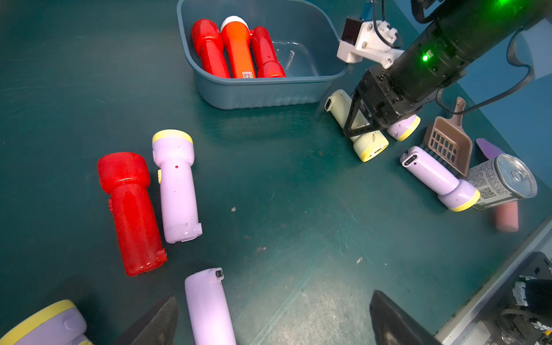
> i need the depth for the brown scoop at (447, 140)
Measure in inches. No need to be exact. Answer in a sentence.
The range from the camera to the brown scoop at (447, 140) is 15 in.
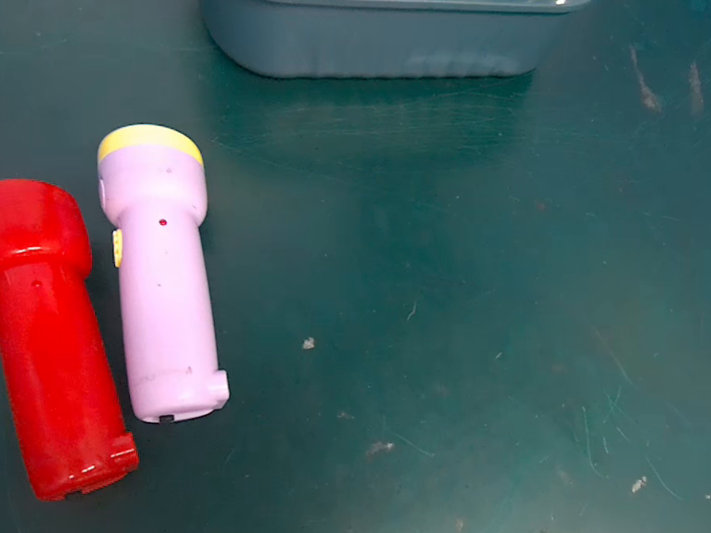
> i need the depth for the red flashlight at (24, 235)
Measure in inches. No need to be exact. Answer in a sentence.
The range from the camera to the red flashlight at (24, 235) is 8 in.
